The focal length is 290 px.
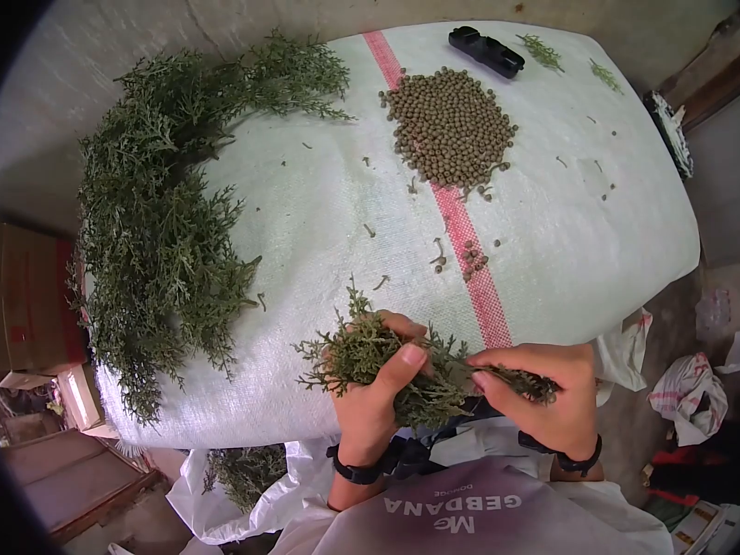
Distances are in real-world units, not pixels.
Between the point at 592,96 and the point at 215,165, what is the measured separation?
58.1 cm

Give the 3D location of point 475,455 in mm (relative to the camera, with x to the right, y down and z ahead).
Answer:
(142, 253, 324)

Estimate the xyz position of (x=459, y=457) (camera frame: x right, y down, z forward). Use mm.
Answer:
(119, 255, 327)

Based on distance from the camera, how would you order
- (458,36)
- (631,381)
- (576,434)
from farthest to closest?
(631,381) > (458,36) > (576,434)

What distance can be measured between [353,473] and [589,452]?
0.235 meters

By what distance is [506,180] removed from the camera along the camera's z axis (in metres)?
0.279

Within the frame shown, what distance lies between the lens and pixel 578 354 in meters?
0.161

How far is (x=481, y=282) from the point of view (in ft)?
0.888

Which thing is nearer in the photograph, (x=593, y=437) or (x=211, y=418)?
(x=593, y=437)

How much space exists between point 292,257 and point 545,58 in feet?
1.585

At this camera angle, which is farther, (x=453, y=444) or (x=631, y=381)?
(x=631, y=381)

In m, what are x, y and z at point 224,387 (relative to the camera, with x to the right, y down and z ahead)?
(-0.168, 0.125, 0.279)

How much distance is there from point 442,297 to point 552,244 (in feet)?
0.471

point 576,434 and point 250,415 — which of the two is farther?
point 250,415

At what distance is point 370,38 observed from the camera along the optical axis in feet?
1.009

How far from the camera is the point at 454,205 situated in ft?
0.928

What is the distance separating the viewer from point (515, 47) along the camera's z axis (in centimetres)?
29.5

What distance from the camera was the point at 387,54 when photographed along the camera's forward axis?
0.304 m

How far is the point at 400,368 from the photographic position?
6.79 inches

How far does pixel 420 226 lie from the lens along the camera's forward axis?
0.929 ft

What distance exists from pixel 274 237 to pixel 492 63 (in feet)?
1.205

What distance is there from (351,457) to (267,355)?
131 mm

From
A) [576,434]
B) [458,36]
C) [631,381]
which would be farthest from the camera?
[631,381]
